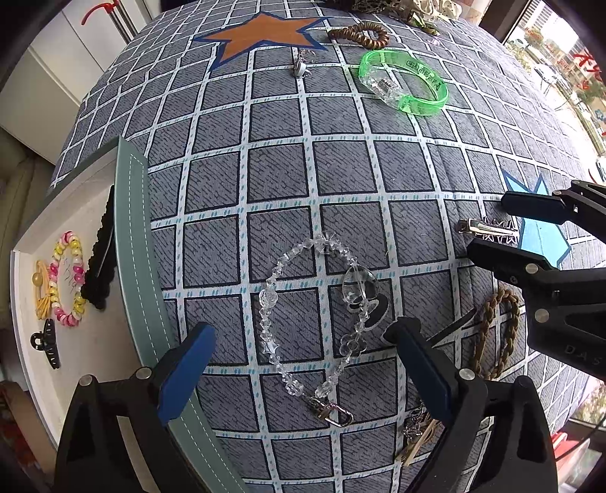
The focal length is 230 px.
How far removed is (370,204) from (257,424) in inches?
5.55

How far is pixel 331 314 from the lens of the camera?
116 mm

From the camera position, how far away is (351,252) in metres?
0.122

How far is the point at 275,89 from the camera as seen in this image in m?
0.141

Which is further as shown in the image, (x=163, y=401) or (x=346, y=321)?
(x=346, y=321)

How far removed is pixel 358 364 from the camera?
4.43 inches

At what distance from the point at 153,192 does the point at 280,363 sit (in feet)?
0.436

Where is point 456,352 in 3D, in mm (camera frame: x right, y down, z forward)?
(92, 57, 113)

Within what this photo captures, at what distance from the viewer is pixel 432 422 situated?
103 mm

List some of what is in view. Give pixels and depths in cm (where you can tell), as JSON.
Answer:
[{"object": "clear crystal bead chain", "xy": [265, 299]}, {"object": "pink-yellow bead bracelet", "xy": [68, 280]}, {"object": "grey-green tray", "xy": [132, 227], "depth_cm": 10.1}, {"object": "black scrunchie", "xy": [100, 258]}]

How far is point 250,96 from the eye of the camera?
139mm

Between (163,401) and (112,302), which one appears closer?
(163,401)

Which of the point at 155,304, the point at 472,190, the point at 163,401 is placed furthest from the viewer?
the point at 472,190

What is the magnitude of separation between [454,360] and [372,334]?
60mm

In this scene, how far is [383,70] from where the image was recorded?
14.6cm

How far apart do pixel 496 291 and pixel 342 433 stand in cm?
13.4

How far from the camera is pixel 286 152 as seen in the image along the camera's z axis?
0.429 ft

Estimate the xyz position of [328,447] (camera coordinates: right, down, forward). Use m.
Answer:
(0.014, 0.110, 0.104)
